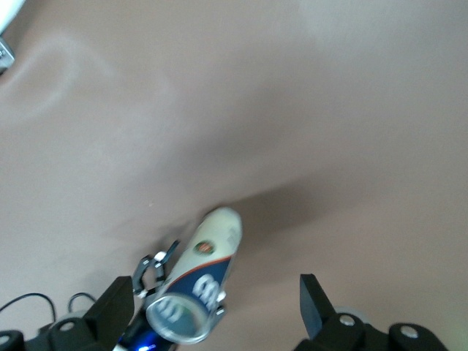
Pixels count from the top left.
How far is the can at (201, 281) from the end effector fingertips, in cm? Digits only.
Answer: 19.8
